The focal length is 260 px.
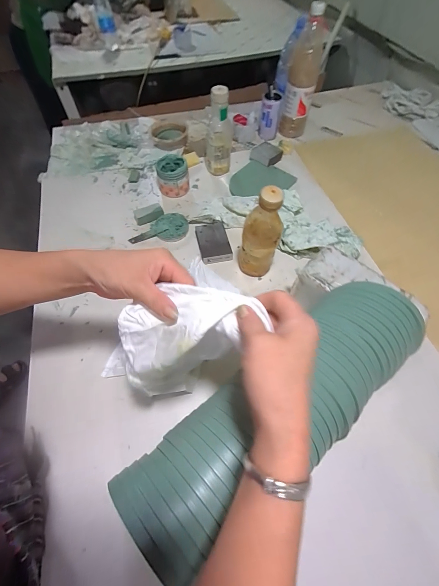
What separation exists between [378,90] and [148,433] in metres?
1.466

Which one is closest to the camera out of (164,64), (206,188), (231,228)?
(231,228)

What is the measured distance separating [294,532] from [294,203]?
61.0 centimetres

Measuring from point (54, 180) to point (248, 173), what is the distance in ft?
1.917

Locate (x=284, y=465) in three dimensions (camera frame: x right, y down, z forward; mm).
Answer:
(42, 111, 168)

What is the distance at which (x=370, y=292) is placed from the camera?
376 millimetres

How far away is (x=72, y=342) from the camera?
50.8 centimetres

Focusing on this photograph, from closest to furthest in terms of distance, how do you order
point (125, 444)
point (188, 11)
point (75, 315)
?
point (125, 444)
point (75, 315)
point (188, 11)

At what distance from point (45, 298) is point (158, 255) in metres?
0.151

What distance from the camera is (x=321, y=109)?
1.013 m

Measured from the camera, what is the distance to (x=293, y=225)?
0.598m

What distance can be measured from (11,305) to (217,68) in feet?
4.642

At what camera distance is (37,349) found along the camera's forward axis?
1.641 feet

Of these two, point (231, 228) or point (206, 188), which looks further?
point (206, 188)

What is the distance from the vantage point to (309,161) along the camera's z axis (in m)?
0.860

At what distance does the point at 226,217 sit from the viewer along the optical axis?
647 millimetres

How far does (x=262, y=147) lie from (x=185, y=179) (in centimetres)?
27.3

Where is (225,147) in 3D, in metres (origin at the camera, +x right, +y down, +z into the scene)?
(0.017, -0.407, 0.734)

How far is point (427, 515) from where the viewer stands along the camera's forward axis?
38.7cm

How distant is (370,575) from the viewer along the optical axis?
35.8cm

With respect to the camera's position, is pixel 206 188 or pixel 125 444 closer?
pixel 125 444

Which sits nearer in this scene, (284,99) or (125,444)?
(125,444)

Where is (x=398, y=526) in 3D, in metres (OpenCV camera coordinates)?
(0.265, 0.345, 0.386)
